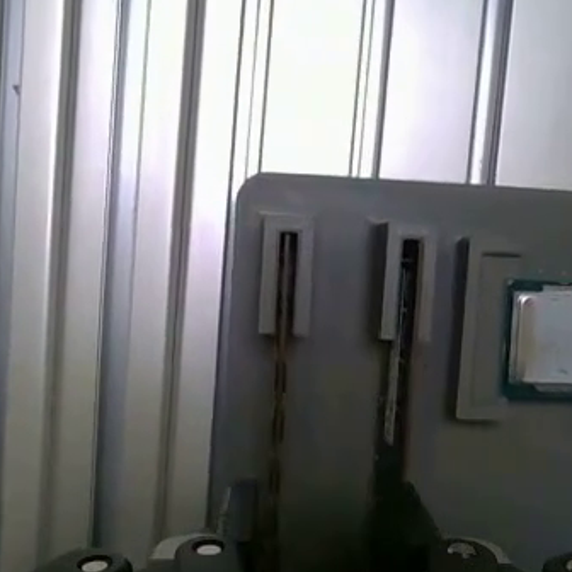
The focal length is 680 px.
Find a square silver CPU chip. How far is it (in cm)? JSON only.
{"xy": [560, 322], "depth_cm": 20.8}
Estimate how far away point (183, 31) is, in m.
0.216
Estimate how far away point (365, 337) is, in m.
0.216
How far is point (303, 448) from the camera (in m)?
0.219
